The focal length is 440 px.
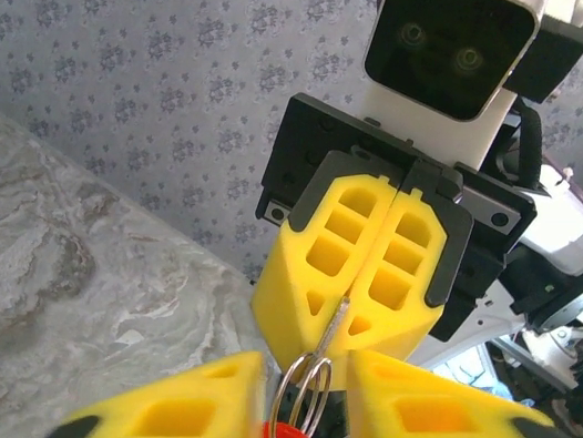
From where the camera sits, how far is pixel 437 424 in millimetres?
70

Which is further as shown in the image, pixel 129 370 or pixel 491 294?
pixel 129 370

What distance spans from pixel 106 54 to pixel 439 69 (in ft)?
2.295

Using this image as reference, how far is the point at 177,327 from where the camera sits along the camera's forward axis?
0.598m

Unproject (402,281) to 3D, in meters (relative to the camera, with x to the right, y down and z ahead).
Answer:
(0.032, 0.018, 0.125)

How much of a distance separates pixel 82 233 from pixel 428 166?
0.579 meters

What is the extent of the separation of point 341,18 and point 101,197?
464 mm

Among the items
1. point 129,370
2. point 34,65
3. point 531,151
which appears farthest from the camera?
point 34,65

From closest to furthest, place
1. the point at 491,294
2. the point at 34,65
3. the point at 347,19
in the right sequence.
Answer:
the point at 491,294 → the point at 347,19 → the point at 34,65

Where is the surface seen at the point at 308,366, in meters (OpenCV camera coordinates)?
(0.004, 0.036, 0.108)

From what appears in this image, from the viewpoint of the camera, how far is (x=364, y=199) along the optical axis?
14.3 centimetres

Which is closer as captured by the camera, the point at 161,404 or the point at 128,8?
the point at 161,404

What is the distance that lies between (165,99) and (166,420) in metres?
0.718

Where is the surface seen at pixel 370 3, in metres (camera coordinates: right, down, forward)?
(0.116, -0.313, 0.622)

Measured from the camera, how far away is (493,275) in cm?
17.1

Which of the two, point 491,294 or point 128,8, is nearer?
point 491,294

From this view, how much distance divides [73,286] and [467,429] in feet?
1.873

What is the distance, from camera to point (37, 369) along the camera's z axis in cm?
45.0

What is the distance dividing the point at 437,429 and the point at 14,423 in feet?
1.513

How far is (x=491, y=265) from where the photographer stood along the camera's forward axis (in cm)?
17.1

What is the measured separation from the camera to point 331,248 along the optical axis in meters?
0.128

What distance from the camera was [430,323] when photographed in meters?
0.121

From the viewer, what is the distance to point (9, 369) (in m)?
0.433
